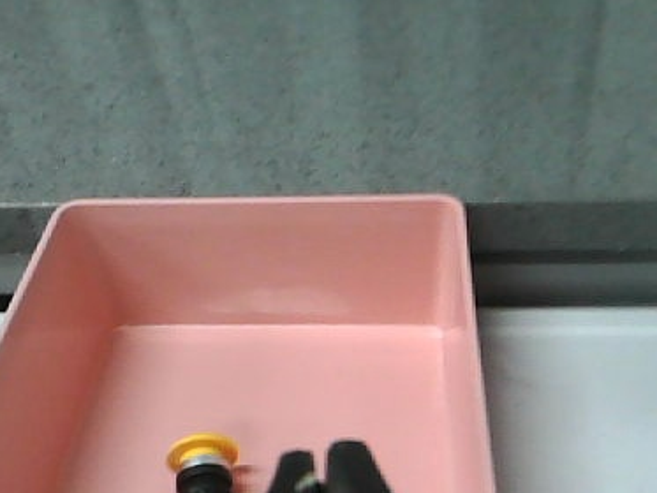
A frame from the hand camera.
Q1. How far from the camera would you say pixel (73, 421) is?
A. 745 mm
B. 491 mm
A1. B

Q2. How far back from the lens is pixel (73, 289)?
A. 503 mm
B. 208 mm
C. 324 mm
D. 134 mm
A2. A

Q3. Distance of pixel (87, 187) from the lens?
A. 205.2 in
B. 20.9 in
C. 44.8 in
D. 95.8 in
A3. B

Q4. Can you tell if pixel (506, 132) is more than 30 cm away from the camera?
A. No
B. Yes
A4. B

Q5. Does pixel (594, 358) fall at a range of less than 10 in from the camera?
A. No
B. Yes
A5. A

